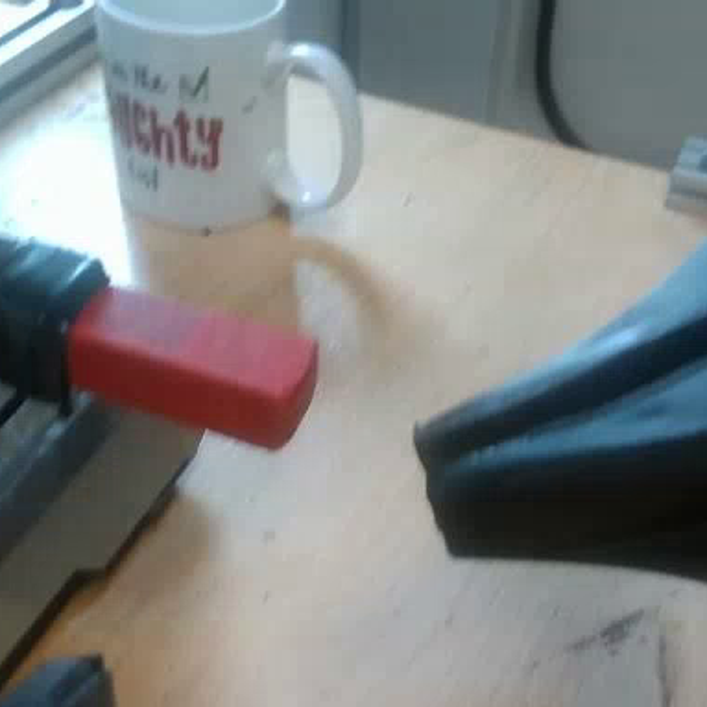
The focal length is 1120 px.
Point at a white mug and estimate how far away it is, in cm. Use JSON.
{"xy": [211, 111], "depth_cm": 47.5}
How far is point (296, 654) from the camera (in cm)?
35.0
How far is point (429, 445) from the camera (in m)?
0.214
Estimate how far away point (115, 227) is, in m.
0.510
